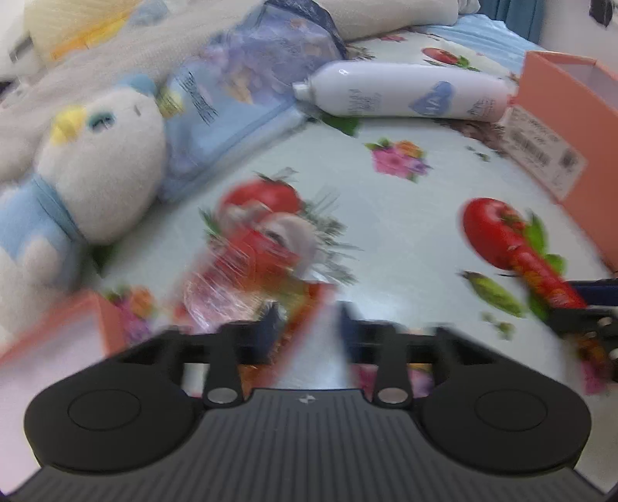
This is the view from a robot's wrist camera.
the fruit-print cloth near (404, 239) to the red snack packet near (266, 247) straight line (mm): 97
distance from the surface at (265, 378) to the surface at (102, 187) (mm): 161
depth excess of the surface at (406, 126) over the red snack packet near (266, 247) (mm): 99
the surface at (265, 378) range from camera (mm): 144
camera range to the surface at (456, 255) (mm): 185
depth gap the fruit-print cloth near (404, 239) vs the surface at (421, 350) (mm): 111
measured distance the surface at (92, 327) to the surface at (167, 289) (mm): 69
